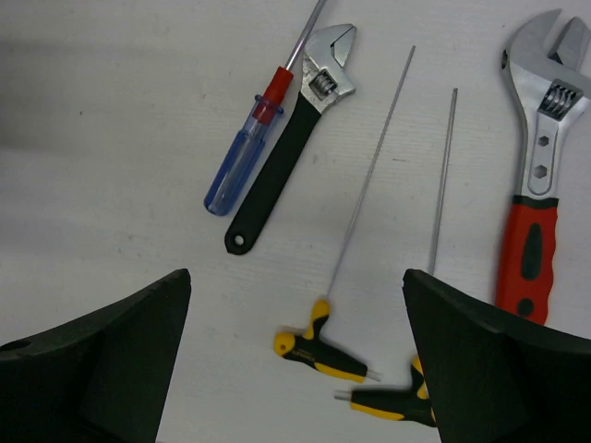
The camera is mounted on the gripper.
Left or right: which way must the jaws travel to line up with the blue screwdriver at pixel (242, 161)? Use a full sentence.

For alignment with the blue screwdriver at pixel (242, 161), the direction of travel is left.

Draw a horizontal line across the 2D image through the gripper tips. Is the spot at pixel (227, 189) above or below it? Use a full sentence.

In the 2D image, the spot at pixel (227, 189) is above the gripper tips.

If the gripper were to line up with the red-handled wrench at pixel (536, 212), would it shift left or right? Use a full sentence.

Compared with the jaws, the red-handled wrench at pixel (536, 212) is off to the right.

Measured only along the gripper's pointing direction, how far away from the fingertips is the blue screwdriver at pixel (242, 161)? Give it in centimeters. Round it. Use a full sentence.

The fingertips would come level with the blue screwdriver at pixel (242, 161) after a forward move of 13 centimeters.

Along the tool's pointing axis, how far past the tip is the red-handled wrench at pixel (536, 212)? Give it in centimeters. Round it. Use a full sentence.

Projected onto the approach axis, the distance from the fingertips to the red-handled wrench at pixel (536, 212) comes to 9 centimeters.

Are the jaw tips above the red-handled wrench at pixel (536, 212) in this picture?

No.

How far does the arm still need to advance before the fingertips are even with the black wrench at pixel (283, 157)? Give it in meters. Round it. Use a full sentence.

In the pointing direction, the distance still to close between the jaws and the black wrench at pixel (283, 157) is 0.14 meters.

